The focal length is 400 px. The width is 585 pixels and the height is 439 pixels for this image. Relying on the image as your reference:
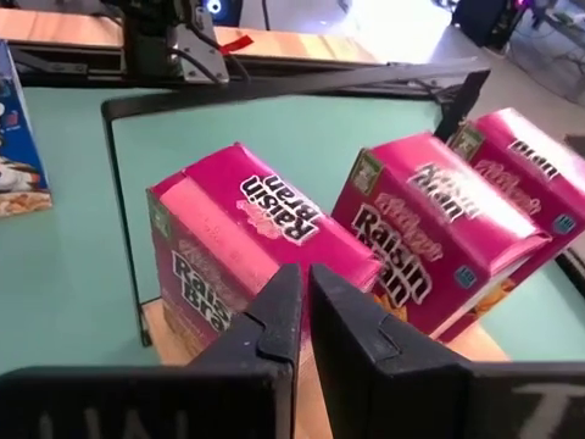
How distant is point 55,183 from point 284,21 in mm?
2528

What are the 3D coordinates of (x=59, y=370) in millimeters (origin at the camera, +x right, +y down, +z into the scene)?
(-22, 14, 36)

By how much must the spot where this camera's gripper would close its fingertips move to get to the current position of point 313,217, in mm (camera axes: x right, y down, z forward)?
(1, -19, 21)

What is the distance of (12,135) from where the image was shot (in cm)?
24.8

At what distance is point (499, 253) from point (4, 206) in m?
0.322

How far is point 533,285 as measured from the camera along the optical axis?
366 millimetres

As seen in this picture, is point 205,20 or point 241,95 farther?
point 205,20

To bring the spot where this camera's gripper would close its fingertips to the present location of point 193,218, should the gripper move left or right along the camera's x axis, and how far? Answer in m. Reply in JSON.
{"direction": "left", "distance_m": 0.038}

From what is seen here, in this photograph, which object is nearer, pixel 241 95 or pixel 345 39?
pixel 241 95

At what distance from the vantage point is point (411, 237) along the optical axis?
6.39 inches

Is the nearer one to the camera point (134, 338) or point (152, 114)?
point (152, 114)

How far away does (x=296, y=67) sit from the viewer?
509 mm

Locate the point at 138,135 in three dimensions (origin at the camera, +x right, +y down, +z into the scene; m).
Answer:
(-0.150, -0.081, 0.380)

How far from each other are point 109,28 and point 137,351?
436 millimetres

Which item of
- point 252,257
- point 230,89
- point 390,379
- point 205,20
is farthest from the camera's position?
point 205,20

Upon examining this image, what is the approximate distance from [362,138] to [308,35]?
0.257 m

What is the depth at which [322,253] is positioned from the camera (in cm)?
12.4

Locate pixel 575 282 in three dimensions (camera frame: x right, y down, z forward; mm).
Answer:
(263, 58, 376)

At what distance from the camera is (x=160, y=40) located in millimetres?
393

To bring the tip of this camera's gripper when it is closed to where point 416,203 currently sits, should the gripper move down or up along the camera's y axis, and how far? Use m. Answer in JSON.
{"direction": "up", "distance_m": 0.025}

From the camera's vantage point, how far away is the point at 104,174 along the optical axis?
34.0cm

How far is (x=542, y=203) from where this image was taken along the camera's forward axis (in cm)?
18.2

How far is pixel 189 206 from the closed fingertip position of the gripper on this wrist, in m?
0.048

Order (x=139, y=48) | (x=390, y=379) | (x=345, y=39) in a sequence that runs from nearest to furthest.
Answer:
(x=390, y=379)
(x=139, y=48)
(x=345, y=39)

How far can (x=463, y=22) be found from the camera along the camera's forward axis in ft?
9.928

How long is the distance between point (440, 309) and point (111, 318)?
0.210 meters

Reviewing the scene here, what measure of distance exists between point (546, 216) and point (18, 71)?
453mm
